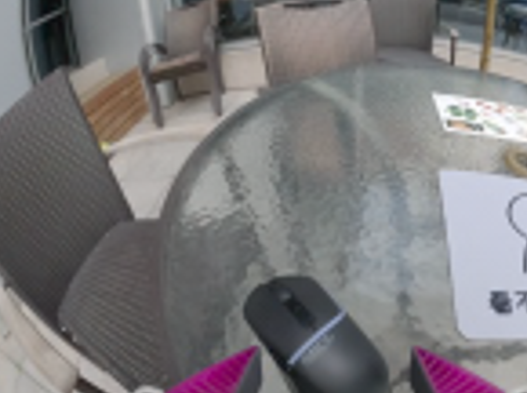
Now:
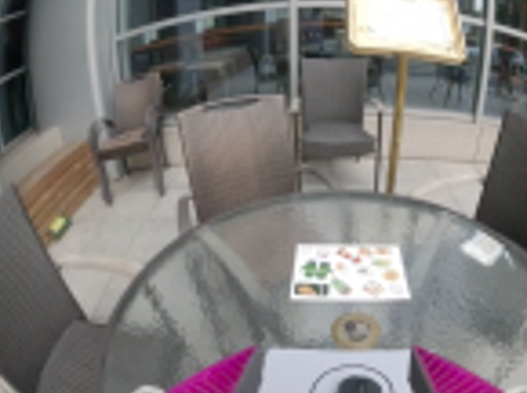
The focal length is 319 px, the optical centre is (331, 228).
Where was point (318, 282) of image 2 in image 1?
[469, 121]
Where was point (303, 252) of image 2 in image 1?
[441, 100]
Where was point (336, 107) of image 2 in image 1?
[404, 34]
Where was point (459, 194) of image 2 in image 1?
hidden
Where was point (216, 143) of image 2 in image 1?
[296, 38]
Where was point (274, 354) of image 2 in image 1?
[448, 176]
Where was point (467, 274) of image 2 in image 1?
out of view
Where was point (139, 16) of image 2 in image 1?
out of view
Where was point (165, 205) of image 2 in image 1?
hidden
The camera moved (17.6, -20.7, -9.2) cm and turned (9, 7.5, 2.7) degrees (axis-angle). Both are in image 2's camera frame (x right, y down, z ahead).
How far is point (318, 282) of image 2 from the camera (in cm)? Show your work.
Same point in image 1: (469, 121)
Lens distortion: too large to triangulate
Depth by eye ≈ 60.0 cm
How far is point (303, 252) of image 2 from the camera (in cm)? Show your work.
Same point in image 1: (441, 100)
Lens distortion: too large to triangulate
Depth by eye ≈ 66.5 cm
